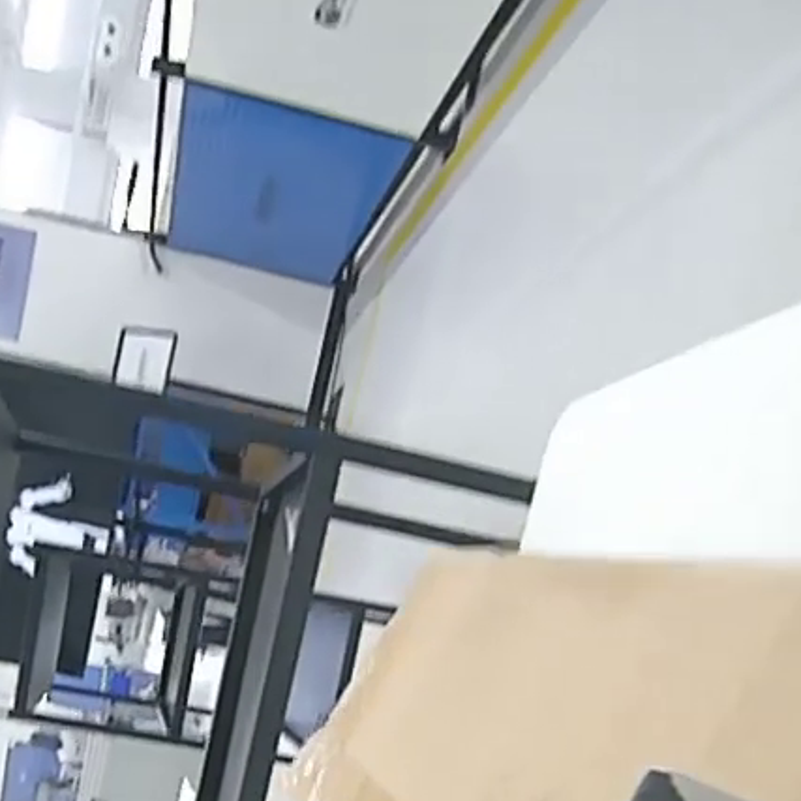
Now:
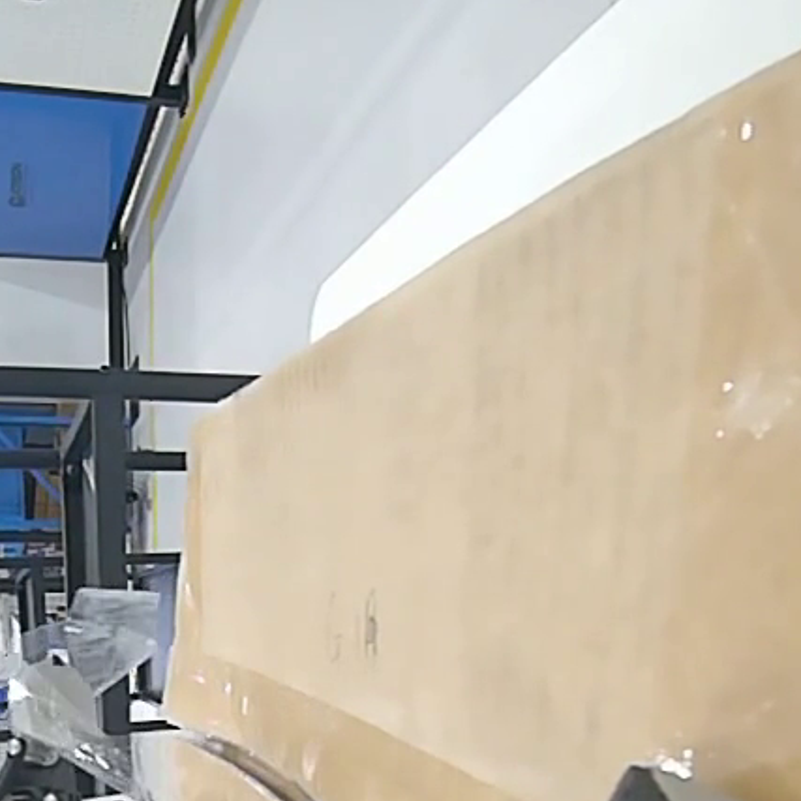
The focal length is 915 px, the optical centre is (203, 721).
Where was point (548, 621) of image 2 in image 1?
out of view
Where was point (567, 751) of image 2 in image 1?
out of view
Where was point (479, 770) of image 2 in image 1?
out of view
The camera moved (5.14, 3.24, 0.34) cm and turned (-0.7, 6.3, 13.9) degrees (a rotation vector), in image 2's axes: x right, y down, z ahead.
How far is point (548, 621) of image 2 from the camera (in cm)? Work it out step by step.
Same point in image 1: out of view, so can't triangulate
Depth ≈ 12.8 cm
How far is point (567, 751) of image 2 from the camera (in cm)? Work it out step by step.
Same point in image 1: out of view, so can't triangulate
Depth ≈ 12.5 cm
